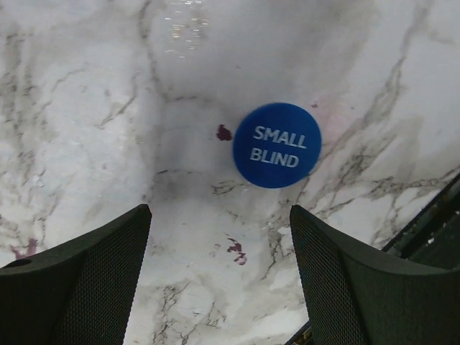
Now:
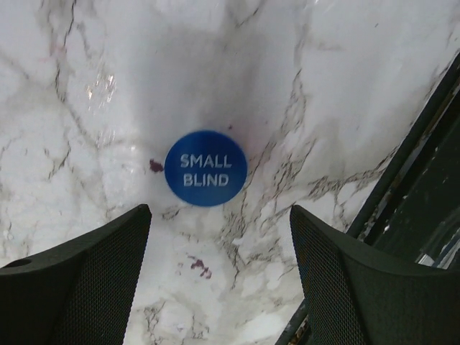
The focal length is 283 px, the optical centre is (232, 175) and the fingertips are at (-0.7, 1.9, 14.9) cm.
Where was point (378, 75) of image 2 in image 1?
out of view
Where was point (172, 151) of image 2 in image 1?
[248, 119]
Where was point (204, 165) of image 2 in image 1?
[278, 141]
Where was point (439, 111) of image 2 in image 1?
out of view
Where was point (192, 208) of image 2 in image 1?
[248, 186]
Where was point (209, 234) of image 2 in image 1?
[257, 218]
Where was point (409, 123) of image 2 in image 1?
out of view
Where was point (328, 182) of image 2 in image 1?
[392, 183]
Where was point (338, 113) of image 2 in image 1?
[425, 112]
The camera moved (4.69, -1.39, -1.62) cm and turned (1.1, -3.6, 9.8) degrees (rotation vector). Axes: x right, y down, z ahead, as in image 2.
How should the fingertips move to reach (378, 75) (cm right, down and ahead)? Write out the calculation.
Match in image 1: out of view, so can't triangulate
Depth ≈ 15.8 cm
Right of the camera ≈ 8.3 cm
Down from the camera ≈ -5.7 cm
From the fingertips = (right, down, depth) − fingertips = (8.3, -5.7, 15.8) − (-0.7, 1.9, 14.9) = (9.0, -7.6, 0.9) cm
If I closed now, would that point be between the fingertips? no
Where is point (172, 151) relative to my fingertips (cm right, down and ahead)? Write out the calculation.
Match in image 1: (248, 119)
Lens distortion: small
Corrected for the turn = (248, 119) rotated by (-1.1, 3.6, -9.8) degrees = (256, 121)
Shift in x = 256 − 172 = 84 px
Pixels from centre = 256 − 232 = 24 px
Depth = (focal length × move right − pixels from centre × move ahead) ÷ shift = (283 × 4.69 − 24 × (-1.62)) ÷ 84 = (1327.27 − (-38.88)) ÷ 84 = 1366.15 ÷ 84 = 16.3 cm
Right of the camera = (x − centre x) × depth ÷ focal length = (172 − 232) × 16.3 ÷ 283 = -3.5 cm
Down from the camera = (y − centre y) × depth ÷ focal length = (151 − 175) × 16.3 ÷ 283 = -1.4 cm
From the fingertips = (right, down, depth) − fingertips = (-3.5, -1.4, 16.3) − (-0.7, 1.9, 14.9) = (-2.8, -3.3, 1.4) cm
If I closed now, would that point be between the fingertips? no
